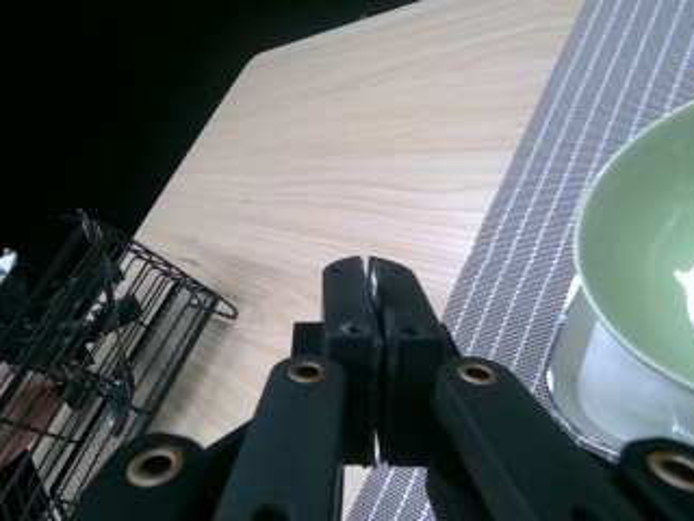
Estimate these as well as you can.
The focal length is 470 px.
The green bowl located at (692, 248) is at a depth of 20.2 centimetres.
The distance between the lens and pixel (120, 394) is 37.5 centimetres.
From the lens, pixel (619, 55) is about 30.5 centimetres away.
Out of pixel (547, 33) and pixel (562, 189), the one further from the camera is pixel (547, 33).
The estimated depth of pixel (72, 242) from the camera is 36.3 centimetres.
